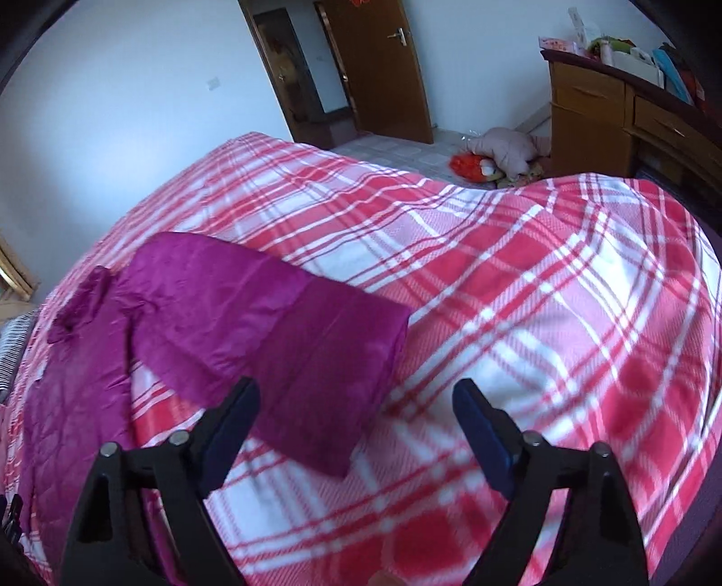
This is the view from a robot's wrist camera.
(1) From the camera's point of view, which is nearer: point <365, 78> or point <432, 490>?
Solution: Point <432, 490>.
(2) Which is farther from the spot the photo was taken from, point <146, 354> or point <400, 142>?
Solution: Point <400, 142>.
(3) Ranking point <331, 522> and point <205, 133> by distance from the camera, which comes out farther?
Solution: Point <205, 133>.
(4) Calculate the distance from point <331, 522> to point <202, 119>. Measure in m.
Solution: About 2.5m.
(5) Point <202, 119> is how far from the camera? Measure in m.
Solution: About 1.6m.
